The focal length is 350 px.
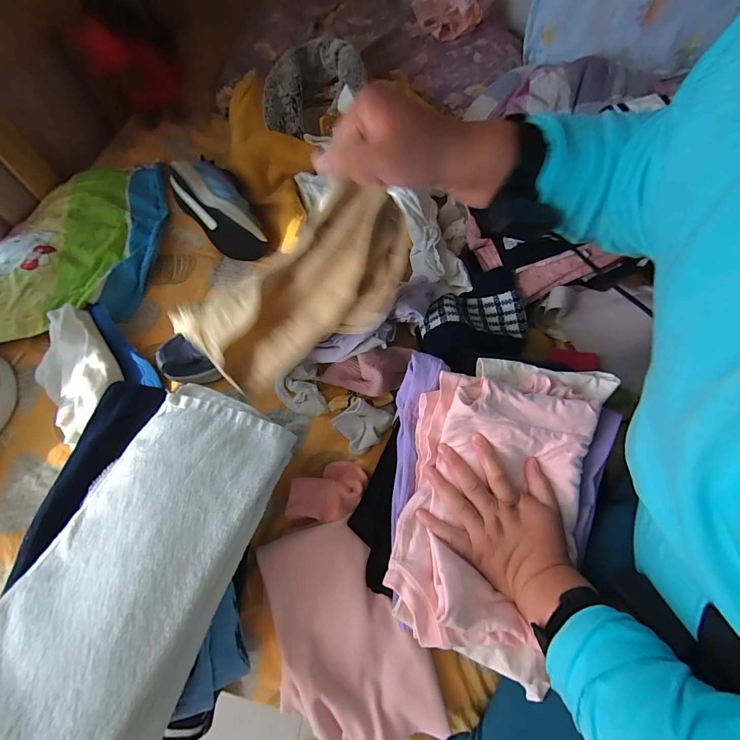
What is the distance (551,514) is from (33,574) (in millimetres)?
507

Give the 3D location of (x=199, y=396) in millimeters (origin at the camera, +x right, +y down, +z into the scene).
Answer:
(-207, 32, 420)

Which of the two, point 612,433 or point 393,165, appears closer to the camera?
point 393,165

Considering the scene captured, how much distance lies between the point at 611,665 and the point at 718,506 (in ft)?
0.433

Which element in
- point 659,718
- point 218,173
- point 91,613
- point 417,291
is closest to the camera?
point 659,718

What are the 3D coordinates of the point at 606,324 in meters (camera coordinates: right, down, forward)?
(0.366, -0.071, 0.534)

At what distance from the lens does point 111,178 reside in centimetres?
64.4

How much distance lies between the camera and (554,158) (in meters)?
0.288

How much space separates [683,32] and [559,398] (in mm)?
834

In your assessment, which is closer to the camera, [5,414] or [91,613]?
[91,613]

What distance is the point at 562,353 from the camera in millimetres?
524

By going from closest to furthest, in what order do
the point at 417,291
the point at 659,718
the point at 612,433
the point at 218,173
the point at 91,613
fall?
the point at 659,718
the point at 91,613
the point at 612,433
the point at 417,291
the point at 218,173

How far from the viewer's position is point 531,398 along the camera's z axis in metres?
0.362

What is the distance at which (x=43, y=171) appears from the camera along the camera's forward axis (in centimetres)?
64.2

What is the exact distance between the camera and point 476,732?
0.362 metres

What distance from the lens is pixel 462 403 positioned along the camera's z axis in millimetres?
345

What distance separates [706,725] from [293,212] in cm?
68.9

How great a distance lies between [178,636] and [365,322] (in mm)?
348

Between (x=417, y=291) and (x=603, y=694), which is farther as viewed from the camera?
(x=417, y=291)

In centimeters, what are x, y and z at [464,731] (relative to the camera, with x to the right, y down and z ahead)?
(10.3, 39.5, 37.7)

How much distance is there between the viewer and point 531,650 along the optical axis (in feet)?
1.071

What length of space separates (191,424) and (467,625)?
0.347m

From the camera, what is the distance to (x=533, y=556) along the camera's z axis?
1.120 ft
